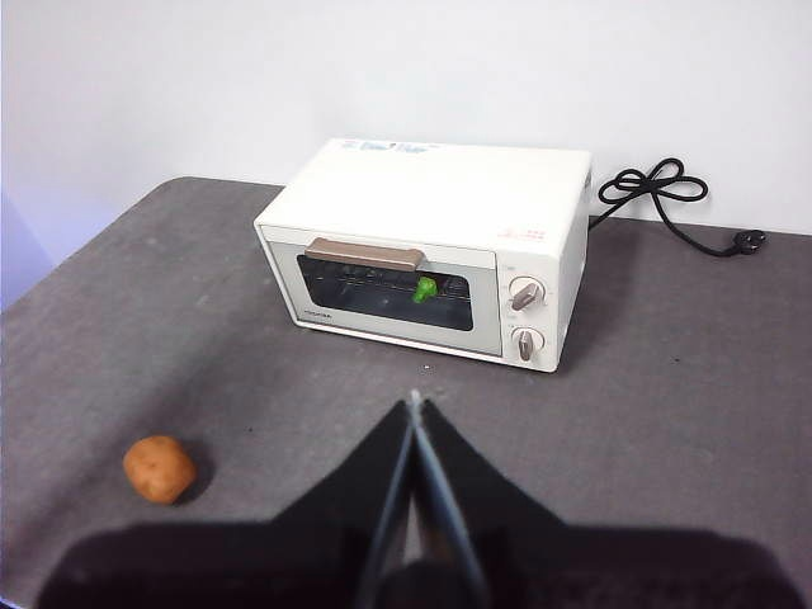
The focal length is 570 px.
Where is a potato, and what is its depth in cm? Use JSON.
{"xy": [159, 470], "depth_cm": 61.6}
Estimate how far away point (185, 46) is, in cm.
99.7
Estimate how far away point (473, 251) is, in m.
0.589
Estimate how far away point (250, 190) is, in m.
1.139
